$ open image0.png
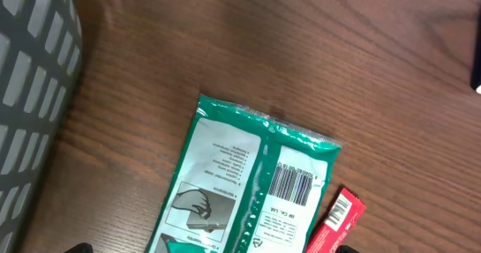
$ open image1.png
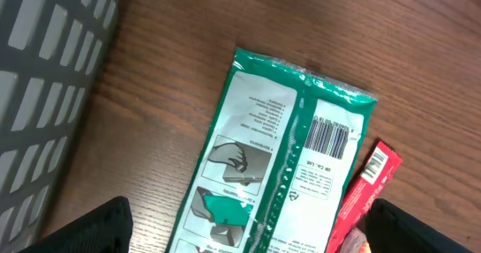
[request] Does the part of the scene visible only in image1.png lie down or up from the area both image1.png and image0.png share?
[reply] down
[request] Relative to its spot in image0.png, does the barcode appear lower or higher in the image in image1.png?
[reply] higher
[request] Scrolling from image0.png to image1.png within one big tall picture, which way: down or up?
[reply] down
